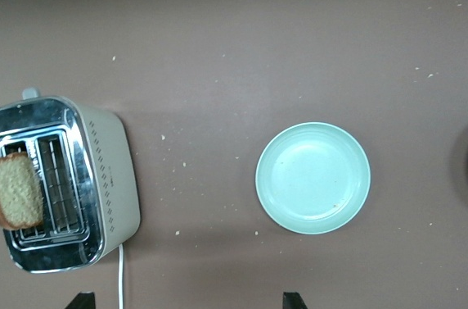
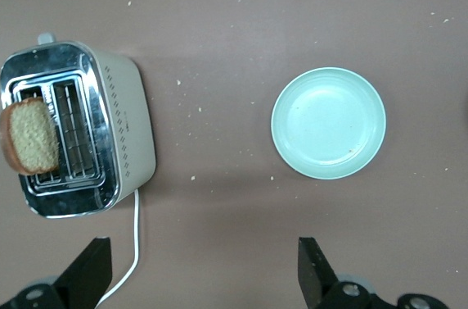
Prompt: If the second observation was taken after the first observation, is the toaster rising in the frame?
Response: yes

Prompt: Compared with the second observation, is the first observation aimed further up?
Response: yes

